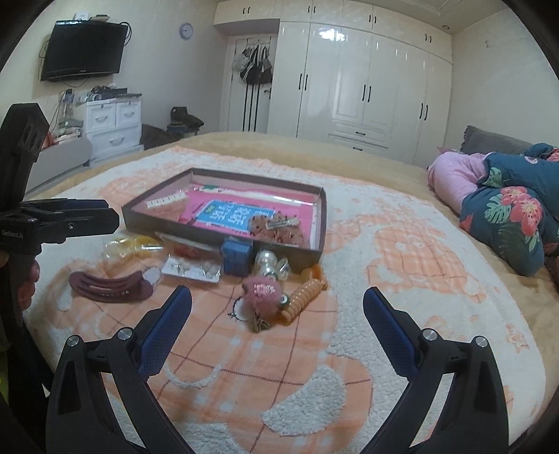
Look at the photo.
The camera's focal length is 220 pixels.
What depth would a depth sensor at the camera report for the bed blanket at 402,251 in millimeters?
around 312 mm
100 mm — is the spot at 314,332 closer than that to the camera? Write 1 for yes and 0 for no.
0
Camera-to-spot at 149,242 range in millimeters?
around 247 mm
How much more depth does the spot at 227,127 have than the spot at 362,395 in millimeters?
around 3103 mm
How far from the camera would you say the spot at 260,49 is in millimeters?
around 2426 mm
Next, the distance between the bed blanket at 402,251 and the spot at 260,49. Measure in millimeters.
around 3552 mm
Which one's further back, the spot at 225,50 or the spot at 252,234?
the spot at 225,50
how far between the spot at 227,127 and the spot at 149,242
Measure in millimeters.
around 3502 mm
